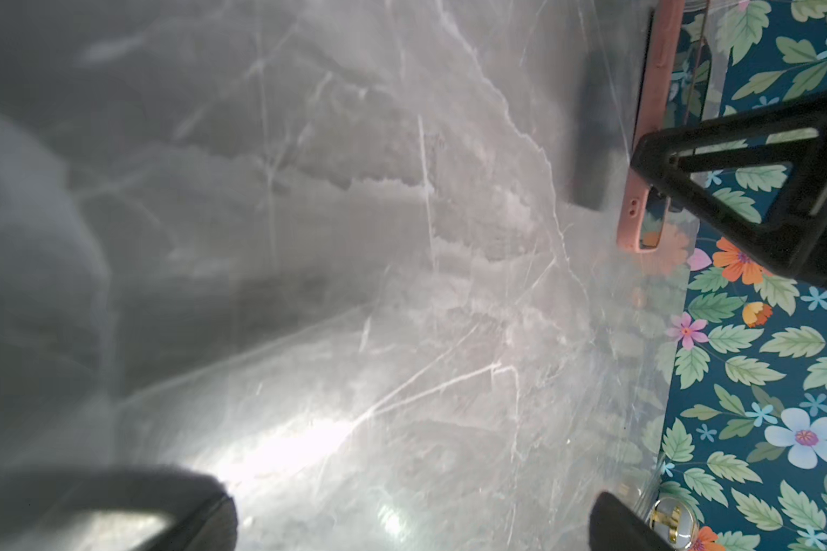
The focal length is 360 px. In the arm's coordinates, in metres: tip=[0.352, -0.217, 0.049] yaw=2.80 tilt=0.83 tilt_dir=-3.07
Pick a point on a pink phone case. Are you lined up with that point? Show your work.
Pink phone case: pixel (668, 19)
Where the gripper would land if it went straight down: (331, 457)
Error right in the picture ≈ 0.188 m
Error up in the picture ≈ 0.176 m
Picture right, in the arm's axes = (cos(yaw), sin(yaw)) = (cos(2.80), sin(2.80)) = (-0.942, 0.335)
Picture up, in the arm's axes = (-sin(yaw), cos(yaw)) = (-0.335, -0.942)
Move = error right × picture right + error up × picture up = 0.188 × (-0.942, 0.335) + 0.176 × (-0.335, -0.942) = (-0.236, -0.103) m
Target = tip + move = (0.352, -0.217) + (-0.236, -0.103) = (0.116, -0.320) m
Length of the move = √((-0.236)² + (-0.103)²) = 0.257 m
Lined up (within 0.02 m)? 0.257 ≥ 0.02, so no
